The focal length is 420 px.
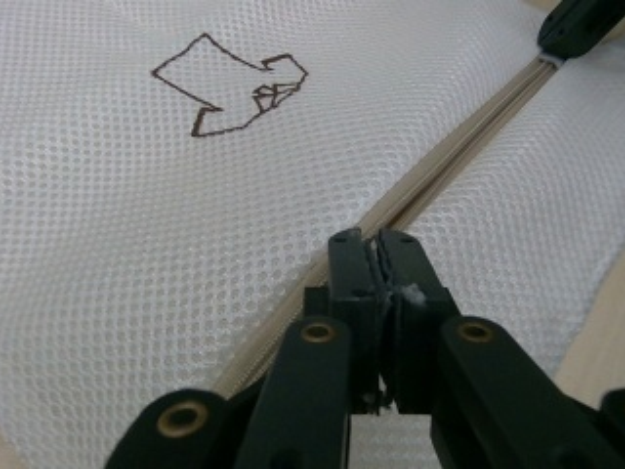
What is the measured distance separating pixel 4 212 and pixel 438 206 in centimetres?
15.4

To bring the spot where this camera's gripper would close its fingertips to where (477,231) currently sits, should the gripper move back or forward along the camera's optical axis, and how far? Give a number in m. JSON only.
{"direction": "forward", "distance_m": 0.029}

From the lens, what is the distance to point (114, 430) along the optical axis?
0.101 meters

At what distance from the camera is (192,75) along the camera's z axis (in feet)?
0.623

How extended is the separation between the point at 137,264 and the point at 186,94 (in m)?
0.086

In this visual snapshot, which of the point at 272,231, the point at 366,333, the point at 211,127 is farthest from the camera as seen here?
the point at 211,127

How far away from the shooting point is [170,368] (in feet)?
0.355

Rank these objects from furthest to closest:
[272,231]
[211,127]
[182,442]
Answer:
[211,127] > [272,231] > [182,442]

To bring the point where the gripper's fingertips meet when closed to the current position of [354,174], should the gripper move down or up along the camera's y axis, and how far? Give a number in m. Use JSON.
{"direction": "up", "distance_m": 0.029}

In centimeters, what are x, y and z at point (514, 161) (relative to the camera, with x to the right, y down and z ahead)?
(8.0, -2.9, 16.2)

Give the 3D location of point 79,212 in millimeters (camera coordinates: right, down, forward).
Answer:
(-83, -8, 154)

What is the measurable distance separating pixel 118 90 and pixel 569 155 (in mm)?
191

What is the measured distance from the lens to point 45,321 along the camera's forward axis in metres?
0.122

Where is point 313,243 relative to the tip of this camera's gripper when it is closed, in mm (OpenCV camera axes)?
(-16, -4, 22)

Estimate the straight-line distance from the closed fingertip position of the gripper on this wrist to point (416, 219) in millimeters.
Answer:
41

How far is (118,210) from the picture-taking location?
0.155 m

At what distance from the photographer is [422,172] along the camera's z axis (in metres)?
0.163

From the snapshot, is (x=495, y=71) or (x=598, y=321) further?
(x=495, y=71)

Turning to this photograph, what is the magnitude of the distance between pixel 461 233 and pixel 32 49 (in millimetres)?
197

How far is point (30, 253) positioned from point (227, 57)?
11.6 cm

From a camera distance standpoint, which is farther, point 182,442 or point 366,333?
point 366,333

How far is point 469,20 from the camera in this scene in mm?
215

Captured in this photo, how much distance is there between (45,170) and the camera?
0.537ft

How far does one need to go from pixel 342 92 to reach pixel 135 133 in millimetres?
90

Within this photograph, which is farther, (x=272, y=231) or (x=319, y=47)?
(x=319, y=47)

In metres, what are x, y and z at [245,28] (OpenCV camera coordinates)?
(-0.032, -0.098, 0.202)

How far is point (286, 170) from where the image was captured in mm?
164
